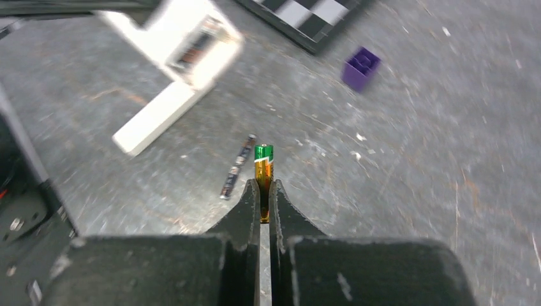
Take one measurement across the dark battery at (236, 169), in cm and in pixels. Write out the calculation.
Real span ≈ 8.9 cm
Endpoints: (223, 198), (252, 135)
Span in the image = sqrt((252 - 223)^2 + (198 - 135)^2) = 69 px
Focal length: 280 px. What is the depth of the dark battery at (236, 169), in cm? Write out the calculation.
Distance from the camera = focal length * real span / span in the image = 280 * 8.9 / 69 = 36.1 cm
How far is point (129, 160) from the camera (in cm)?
36.5
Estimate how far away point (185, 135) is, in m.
0.368
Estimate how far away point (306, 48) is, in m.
0.371
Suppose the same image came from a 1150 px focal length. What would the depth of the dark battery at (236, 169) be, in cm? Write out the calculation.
Distance from the camera = focal length * real span / span in the image = 1150 * 8.9 / 69 = 148.3 cm
